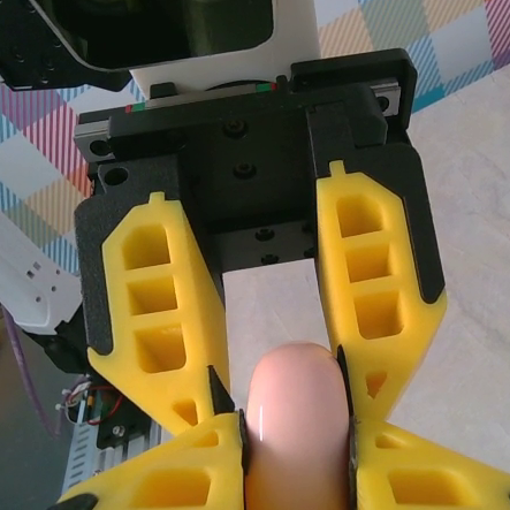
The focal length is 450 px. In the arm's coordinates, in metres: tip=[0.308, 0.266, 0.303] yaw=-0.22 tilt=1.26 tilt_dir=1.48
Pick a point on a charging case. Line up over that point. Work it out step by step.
Charging case: pixel (297, 457)
Spot straight below the gripper: (301, 445)
Gap right in the image ≈ 0.004 m
Gap up in the image ≈ -0.008 m
Image right, in the arm's axes = (cos(yaw), sin(yaw)) = (cos(-0.22), sin(-0.22)) = (0.976, -0.218)
Image up, in the arm's axes = (-sin(yaw), cos(yaw)) = (0.218, 0.976)
Move = gap right × image right + gap up × image up = 0.004 × (0.976, -0.218) + (-0.008) × (0.218, 0.976) = (0.002, -0.009) m
Target = tip + move = (0.308, 0.266) + (0.002, -0.009) = (0.310, 0.257) m
Distance to move = √(0.002² + (-0.009)²) = 0.009 m
Lined up already (within 0.02 m)? 0.009 < 0.02, so yes
